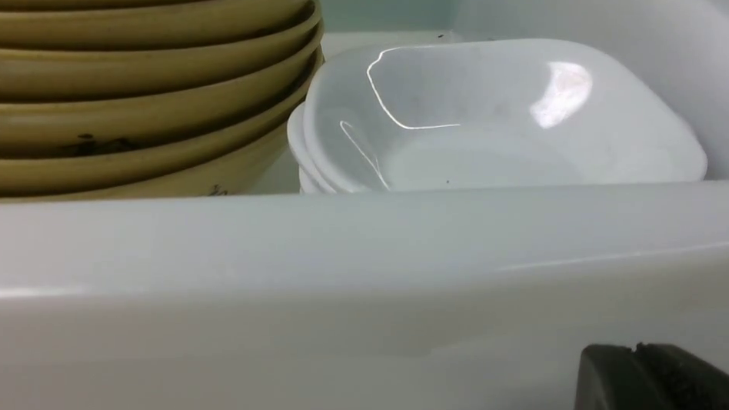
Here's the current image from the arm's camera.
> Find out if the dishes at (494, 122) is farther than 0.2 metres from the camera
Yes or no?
yes
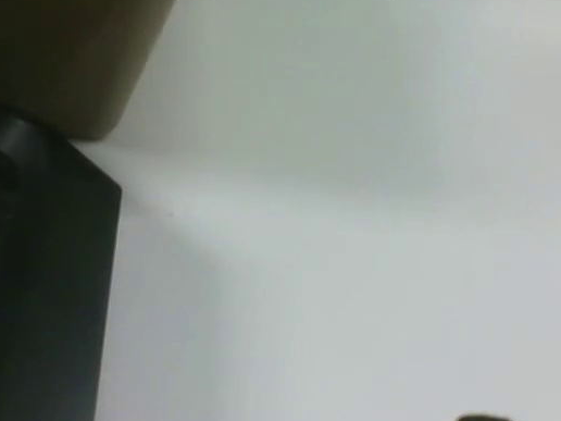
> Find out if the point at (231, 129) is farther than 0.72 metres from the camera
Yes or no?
no
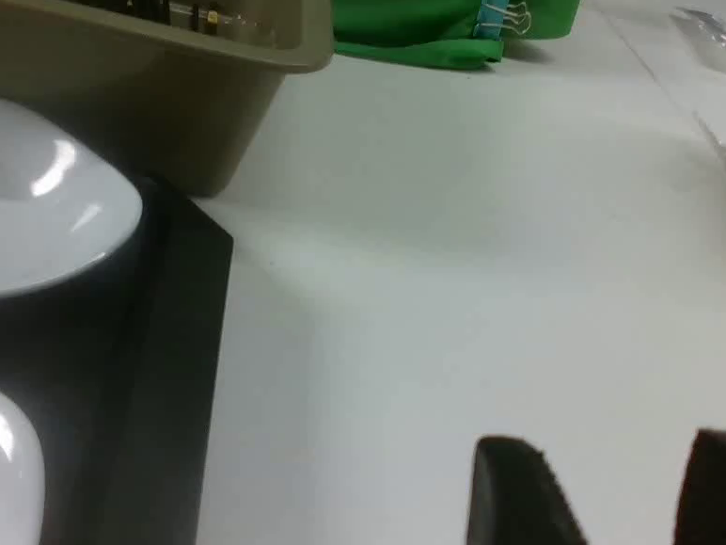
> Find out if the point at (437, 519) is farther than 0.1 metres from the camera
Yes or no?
yes
